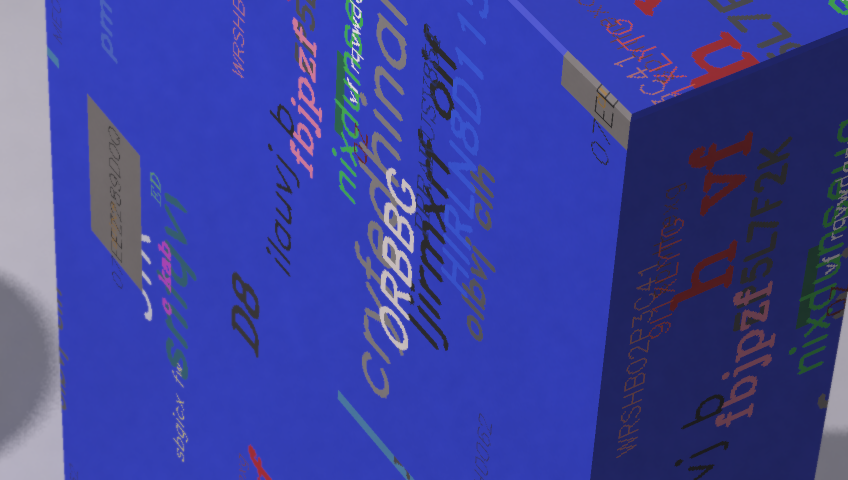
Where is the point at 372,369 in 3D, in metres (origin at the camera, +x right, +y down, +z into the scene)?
(-0.010, 0.026, 0.684)

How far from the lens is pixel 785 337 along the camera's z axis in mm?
625

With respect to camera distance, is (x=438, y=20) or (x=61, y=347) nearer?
(x=438, y=20)

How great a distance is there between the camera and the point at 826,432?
910mm

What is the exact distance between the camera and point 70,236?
80.8 cm

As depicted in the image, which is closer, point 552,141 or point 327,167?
point 552,141

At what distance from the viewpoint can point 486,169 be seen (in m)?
0.61

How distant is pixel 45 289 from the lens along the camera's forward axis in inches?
36.87

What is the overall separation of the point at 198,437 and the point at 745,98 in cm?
24.4

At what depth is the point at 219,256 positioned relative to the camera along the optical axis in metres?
0.73

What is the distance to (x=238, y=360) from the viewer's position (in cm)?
74.4

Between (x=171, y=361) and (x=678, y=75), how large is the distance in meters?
0.24

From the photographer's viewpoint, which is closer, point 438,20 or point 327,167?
point 438,20

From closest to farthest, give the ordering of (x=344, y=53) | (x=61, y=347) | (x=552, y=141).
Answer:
1. (x=552, y=141)
2. (x=344, y=53)
3. (x=61, y=347)

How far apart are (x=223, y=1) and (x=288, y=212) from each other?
0.146 ft

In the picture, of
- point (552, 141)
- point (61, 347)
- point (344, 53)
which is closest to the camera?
point (552, 141)

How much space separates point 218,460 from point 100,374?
6.0cm

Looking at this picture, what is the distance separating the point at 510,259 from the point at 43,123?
39.4 centimetres

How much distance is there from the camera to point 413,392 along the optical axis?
2.200 feet

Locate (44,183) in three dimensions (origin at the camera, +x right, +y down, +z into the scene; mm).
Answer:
(-107, -16, 968)

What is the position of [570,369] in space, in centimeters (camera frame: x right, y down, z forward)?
(2.6, 2.3, 60.9)

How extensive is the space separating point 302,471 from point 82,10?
112 mm

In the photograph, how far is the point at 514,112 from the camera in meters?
0.59
